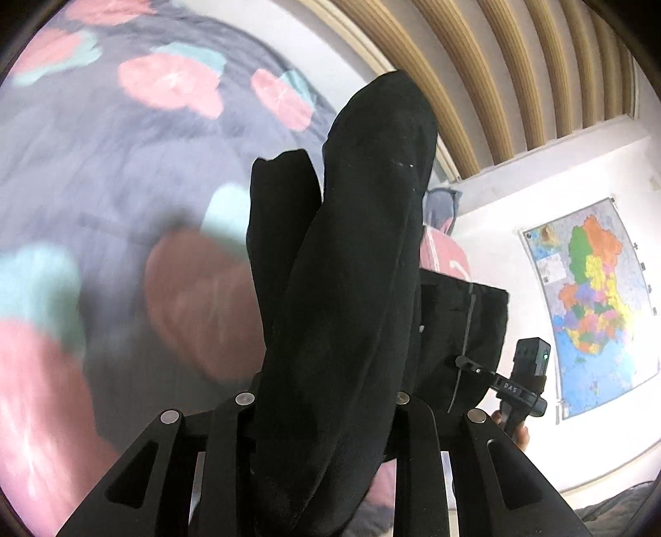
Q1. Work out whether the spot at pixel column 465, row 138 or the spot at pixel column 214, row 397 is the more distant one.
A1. It would be the spot at pixel column 465, row 138.

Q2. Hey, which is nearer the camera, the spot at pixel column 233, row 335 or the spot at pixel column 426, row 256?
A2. Closer: the spot at pixel column 233, row 335

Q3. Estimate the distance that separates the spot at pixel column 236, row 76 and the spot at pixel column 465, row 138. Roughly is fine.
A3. My estimate is 830mm.

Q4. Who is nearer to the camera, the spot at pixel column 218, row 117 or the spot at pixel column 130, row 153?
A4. The spot at pixel column 130, row 153.

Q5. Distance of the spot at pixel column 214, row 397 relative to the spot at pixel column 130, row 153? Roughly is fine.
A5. Approximately 310mm.

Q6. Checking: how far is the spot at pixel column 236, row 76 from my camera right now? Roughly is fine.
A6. Its depth is about 401mm.

